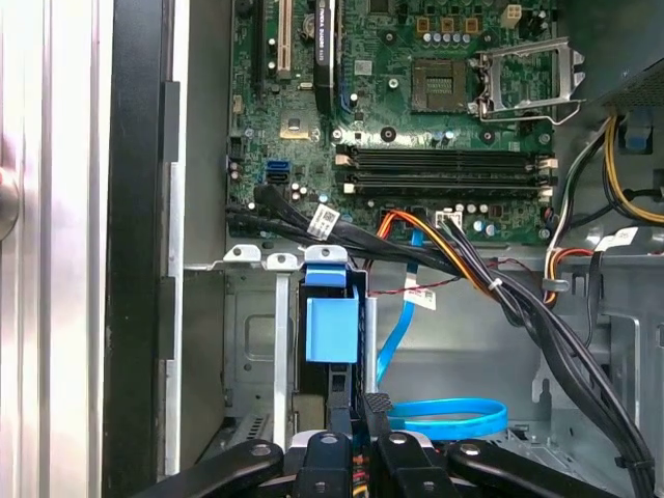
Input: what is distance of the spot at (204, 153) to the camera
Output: 24.9 cm.
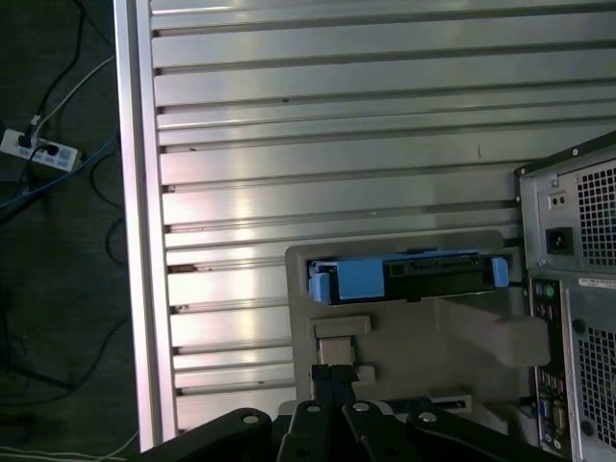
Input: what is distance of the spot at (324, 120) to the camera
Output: 38.6 cm.
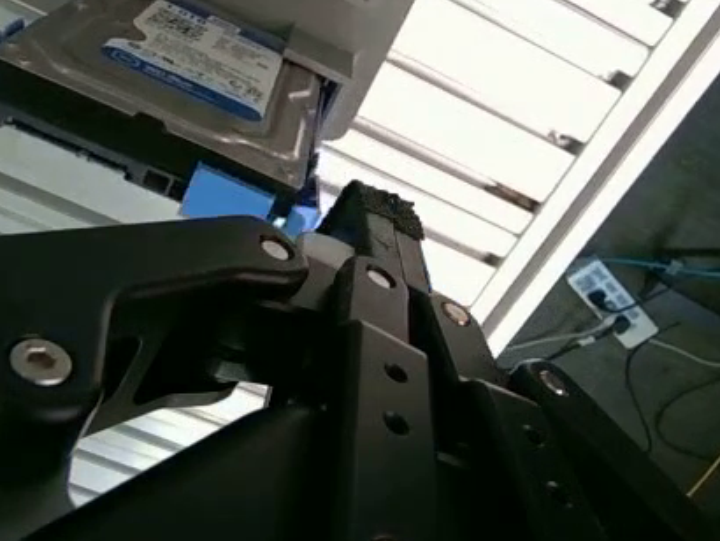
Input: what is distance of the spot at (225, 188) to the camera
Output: 21.4 cm.
